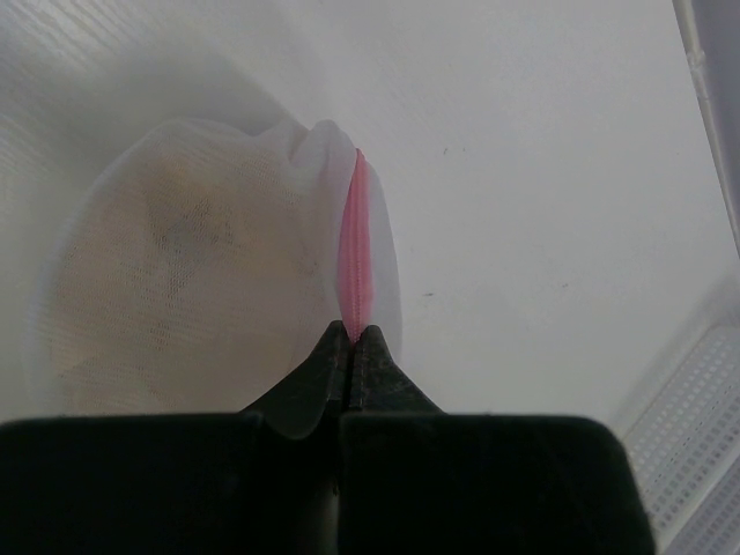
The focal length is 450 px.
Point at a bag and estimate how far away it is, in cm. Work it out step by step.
Position in the image: (209, 257)
Endpoints: (45, 268), (396, 261)
Apparent size = √((396 - 45)² + (268 - 261)²) = 351 px
Real size ≈ 19.2 cm
Distance from the camera = focal length × real size / apparent size = 450 × 19.2 / 351 = 24.6 cm
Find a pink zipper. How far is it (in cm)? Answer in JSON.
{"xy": [355, 272], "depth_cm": 15.0}
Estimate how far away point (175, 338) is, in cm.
23.4
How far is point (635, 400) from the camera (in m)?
0.537
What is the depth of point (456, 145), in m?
0.290
